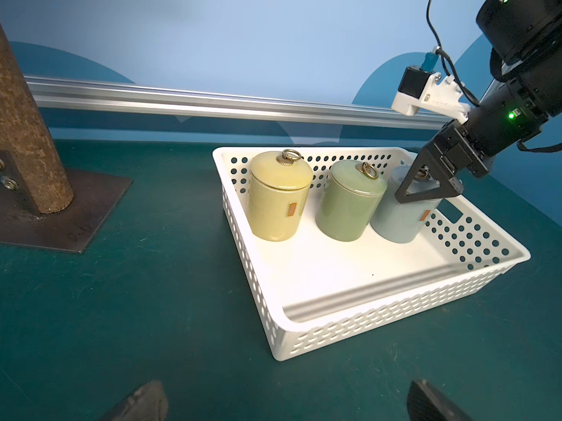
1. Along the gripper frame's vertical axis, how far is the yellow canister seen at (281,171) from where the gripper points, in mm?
Up by 22 mm
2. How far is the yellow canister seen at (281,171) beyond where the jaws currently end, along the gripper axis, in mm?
Approximately 236 mm
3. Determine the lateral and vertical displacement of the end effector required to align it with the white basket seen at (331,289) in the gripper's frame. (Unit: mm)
Right by 53 mm, down by 99 mm
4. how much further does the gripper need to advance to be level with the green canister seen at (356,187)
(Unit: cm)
Approximately 24.7 cm
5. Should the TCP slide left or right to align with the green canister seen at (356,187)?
Right
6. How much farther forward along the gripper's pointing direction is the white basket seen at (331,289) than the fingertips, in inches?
Approximately 7.3 in
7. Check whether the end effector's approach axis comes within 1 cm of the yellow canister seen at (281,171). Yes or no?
No
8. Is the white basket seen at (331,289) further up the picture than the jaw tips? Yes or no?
Yes
